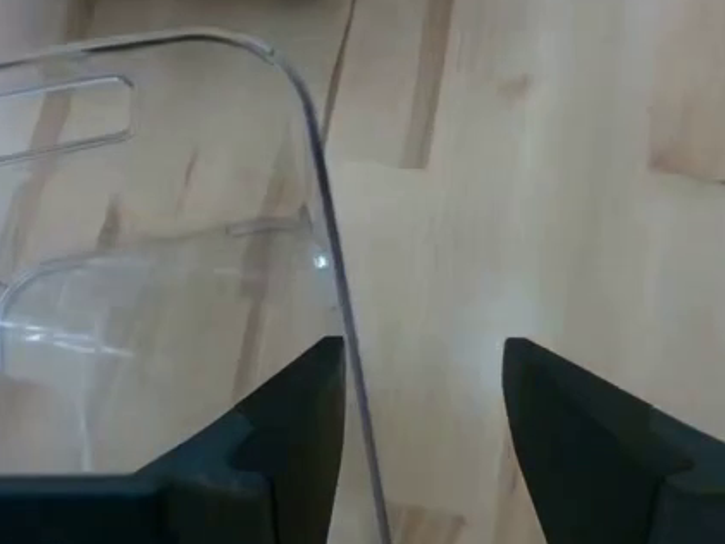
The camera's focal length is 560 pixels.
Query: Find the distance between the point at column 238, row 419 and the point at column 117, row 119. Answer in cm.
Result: 24.2
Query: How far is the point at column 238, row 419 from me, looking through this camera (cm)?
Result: 7.1
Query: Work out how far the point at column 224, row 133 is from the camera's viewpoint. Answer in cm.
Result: 26.7
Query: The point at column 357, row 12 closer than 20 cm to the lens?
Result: No.
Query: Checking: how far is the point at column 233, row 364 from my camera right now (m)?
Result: 0.244
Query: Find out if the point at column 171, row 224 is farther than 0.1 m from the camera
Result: Yes.
